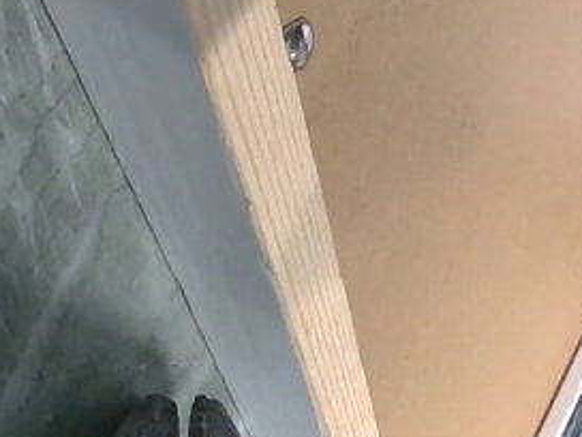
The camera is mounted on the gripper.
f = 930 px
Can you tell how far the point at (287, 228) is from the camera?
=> 125 millimetres
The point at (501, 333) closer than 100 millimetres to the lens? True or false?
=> false
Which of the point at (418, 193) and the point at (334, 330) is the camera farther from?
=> the point at (418, 193)
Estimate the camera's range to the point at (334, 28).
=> 156 millimetres
